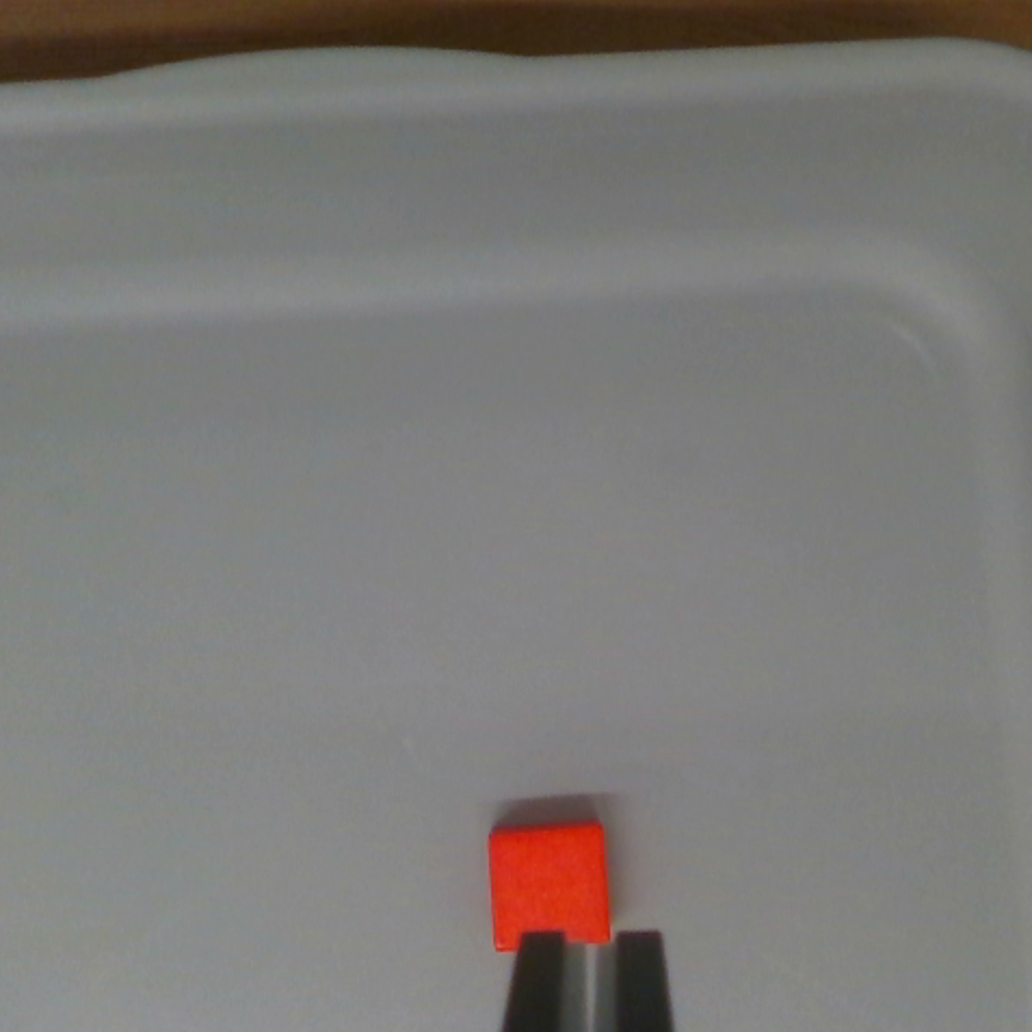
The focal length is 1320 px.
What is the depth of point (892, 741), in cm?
53.6
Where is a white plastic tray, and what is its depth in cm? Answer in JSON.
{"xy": [719, 442], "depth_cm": 54.4}
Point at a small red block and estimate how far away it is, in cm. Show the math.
Pixel: (546, 868)
Endpoints: (492, 890), (607, 882)
Apparent span = √((607 − 492)² + (890 − 882)²) = 115 px
True span ≈ 4.3 cm
Depth = focal length × true span ÷ apparent span = 1320 × 4.3 ÷ 115 = 49.4 cm
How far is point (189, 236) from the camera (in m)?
0.517
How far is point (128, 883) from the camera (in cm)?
51.8
